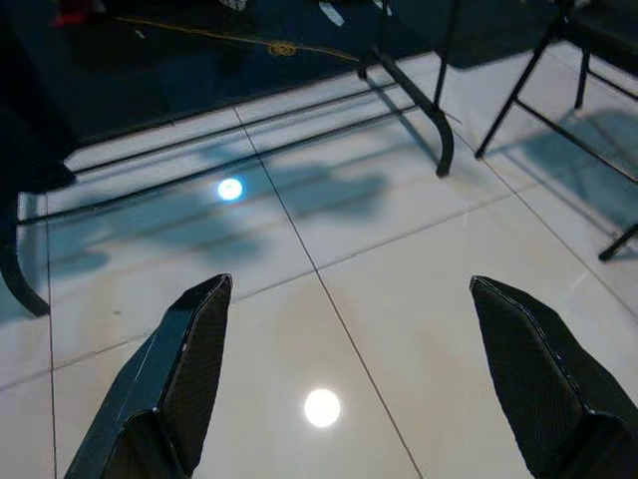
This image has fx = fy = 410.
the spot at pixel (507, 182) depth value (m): 1.041
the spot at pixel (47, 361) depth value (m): 0.820
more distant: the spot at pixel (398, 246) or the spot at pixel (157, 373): spot at pixel (398, 246)
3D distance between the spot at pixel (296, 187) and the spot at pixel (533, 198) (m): 0.600
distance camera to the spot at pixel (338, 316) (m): 0.844
